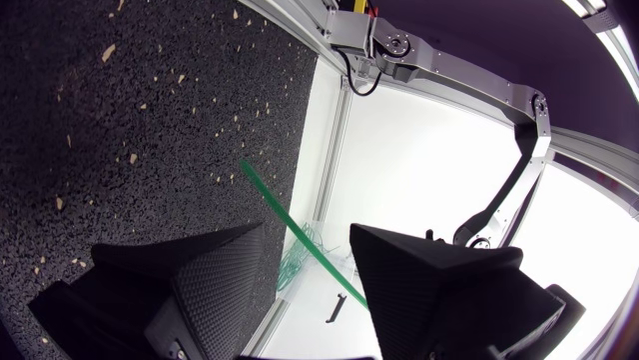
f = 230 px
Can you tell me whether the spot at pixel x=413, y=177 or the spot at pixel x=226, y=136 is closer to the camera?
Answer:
The spot at pixel x=226, y=136
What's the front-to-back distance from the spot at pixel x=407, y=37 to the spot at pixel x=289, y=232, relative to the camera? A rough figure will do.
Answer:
Around 289 mm
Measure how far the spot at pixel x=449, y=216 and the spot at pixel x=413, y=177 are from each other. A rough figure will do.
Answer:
Around 224 mm
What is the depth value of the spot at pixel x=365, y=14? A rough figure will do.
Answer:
Around 262 mm
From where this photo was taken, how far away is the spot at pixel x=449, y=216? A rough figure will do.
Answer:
Around 734 mm
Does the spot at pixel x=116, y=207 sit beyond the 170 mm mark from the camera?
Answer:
No
